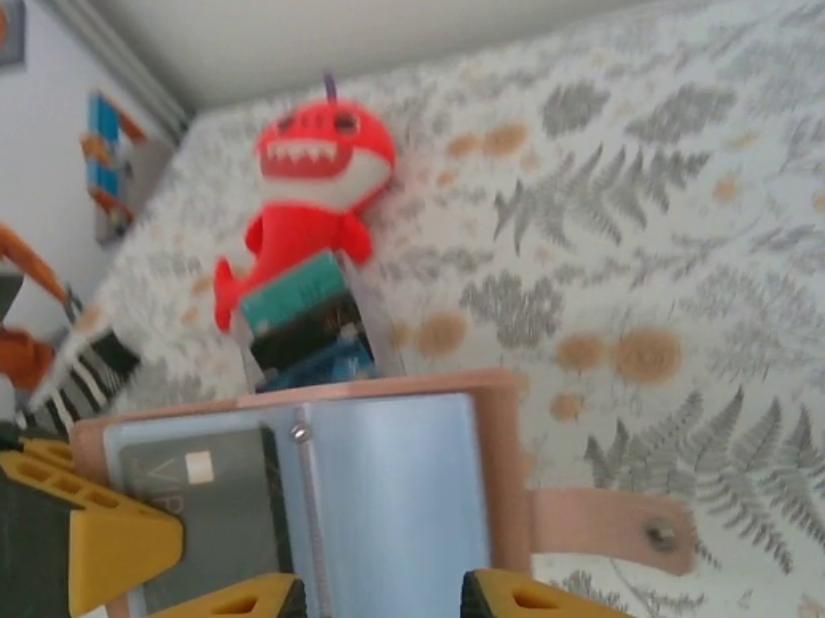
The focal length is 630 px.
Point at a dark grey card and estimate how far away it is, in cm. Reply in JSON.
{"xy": [204, 504], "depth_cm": 22.0}
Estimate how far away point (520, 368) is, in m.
0.422
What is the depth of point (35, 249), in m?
0.778
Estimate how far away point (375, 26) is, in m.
0.704
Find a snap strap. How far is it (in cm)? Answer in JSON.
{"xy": [610, 528], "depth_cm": 19.0}
